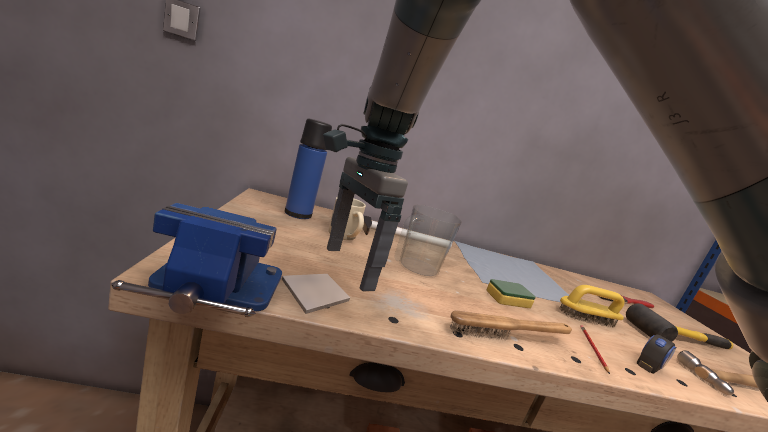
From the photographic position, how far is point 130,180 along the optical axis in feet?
3.39

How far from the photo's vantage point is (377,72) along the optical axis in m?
0.43

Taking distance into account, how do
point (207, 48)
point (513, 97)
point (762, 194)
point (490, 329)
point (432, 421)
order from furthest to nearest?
point (432, 421), point (513, 97), point (207, 48), point (490, 329), point (762, 194)

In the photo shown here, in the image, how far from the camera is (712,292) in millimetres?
1267

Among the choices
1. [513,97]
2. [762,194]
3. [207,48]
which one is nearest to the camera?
[762,194]

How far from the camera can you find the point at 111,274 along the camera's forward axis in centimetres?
111.6

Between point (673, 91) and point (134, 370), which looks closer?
point (673, 91)

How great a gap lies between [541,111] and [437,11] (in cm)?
89.2

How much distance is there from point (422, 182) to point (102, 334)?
122.0 centimetres

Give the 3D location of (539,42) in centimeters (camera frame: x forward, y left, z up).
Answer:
(100.2, -46.0, 51.3)

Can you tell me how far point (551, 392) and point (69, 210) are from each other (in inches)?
54.36

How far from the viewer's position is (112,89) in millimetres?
960

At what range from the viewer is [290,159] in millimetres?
1049

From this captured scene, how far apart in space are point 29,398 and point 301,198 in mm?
1190

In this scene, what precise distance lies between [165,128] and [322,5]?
57.7cm

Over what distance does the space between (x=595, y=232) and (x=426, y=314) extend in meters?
0.88

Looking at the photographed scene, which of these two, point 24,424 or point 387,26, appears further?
point 24,424

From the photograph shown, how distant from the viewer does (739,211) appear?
19.9cm

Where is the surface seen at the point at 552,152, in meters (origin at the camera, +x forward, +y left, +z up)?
(1.100, -0.547, 0.206)

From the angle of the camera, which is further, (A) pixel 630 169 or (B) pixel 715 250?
(B) pixel 715 250

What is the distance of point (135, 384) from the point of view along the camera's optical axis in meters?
1.24

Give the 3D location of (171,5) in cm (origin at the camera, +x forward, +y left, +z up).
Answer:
(89.3, 56.0, 55.5)

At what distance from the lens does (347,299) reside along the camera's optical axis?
0.59 m
